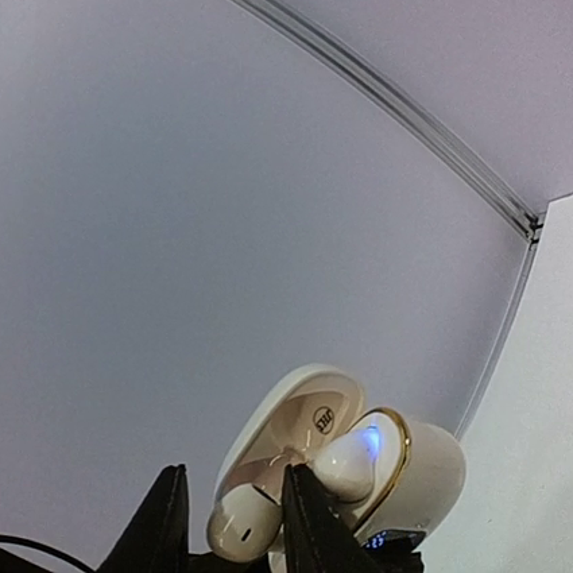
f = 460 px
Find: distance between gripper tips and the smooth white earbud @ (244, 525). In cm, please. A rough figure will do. 1
